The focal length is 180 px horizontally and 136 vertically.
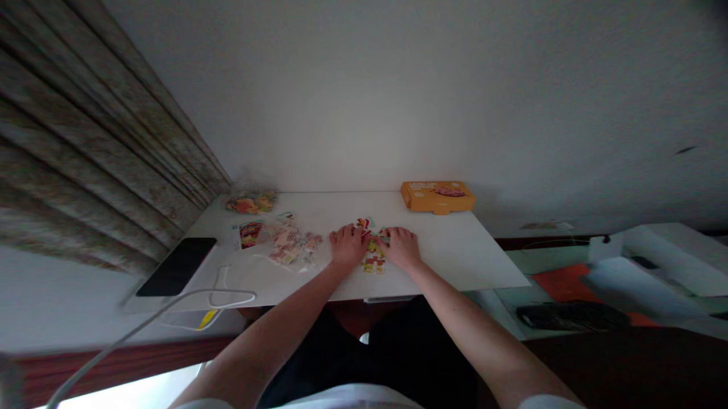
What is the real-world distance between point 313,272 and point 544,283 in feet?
2.78

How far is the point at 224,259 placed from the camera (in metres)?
0.43

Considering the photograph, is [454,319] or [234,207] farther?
[234,207]

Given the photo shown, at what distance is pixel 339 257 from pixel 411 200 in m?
0.34

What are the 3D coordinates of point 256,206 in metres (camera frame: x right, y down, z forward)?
(-0.334, 0.006, 0.568)

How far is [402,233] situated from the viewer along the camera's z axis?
483 millimetres

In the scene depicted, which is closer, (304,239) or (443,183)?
(304,239)

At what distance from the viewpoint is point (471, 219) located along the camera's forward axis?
59.0cm

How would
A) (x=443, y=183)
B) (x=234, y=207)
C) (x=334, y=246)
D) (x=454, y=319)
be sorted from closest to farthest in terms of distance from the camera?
(x=454, y=319) < (x=334, y=246) < (x=234, y=207) < (x=443, y=183)

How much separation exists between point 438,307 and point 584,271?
0.61 meters

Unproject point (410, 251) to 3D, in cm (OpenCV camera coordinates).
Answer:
(12.4, 15.3, 44.0)

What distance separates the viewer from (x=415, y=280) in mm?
389

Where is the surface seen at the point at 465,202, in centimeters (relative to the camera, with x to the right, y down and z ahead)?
(35.7, -1.2, 60.3)

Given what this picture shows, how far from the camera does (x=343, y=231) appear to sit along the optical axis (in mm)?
488

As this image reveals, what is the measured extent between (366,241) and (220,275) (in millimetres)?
345

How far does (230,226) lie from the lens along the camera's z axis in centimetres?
53.4

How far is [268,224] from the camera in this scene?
0.49 metres

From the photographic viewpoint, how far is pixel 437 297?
0.34m

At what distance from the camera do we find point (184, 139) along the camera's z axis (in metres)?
0.44

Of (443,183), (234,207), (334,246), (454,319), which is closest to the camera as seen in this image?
(454,319)

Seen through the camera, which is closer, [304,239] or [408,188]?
[304,239]

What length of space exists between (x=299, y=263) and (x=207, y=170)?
1.540 feet

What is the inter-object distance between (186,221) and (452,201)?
2.720ft
